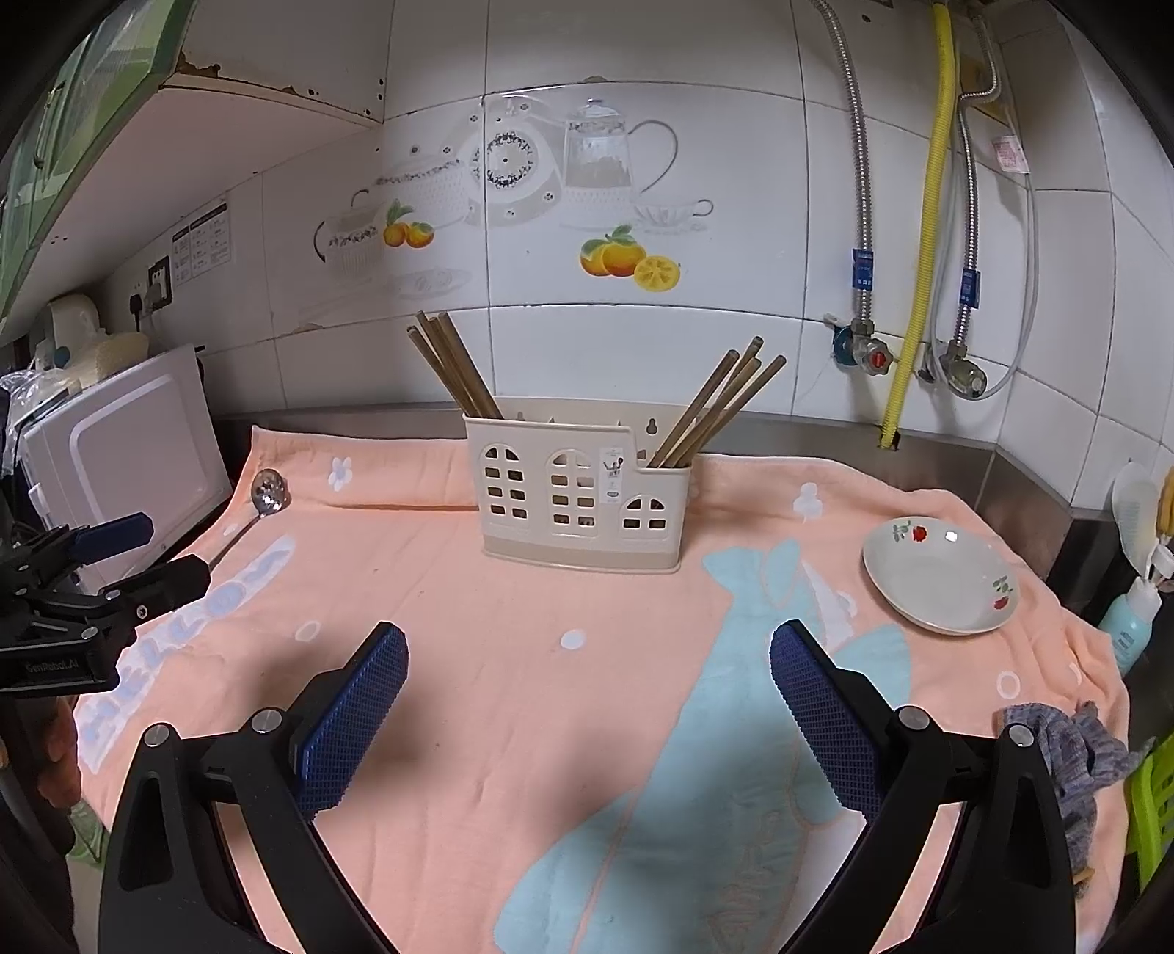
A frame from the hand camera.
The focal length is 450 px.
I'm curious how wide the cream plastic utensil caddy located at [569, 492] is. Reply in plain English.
18.7 centimeters or so.
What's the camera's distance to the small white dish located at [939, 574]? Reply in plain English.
It's about 36.1 centimeters away.
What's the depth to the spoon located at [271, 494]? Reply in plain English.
Maybe 50.7 centimeters.
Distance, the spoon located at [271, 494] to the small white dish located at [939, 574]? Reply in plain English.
roughly 81.5 centimeters
